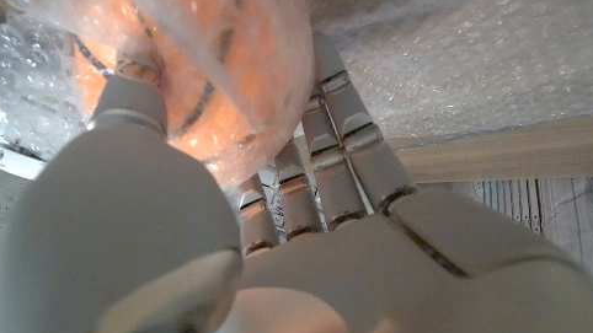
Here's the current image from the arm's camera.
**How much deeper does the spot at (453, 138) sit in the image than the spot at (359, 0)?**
Roughly 140 mm

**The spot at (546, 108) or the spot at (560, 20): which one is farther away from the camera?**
The spot at (546, 108)

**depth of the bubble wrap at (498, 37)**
Roughly 143 mm

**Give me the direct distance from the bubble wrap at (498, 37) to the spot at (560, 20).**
Roughly 20 mm

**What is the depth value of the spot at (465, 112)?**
Roughly 218 mm

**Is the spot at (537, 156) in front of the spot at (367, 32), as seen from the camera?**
Nope

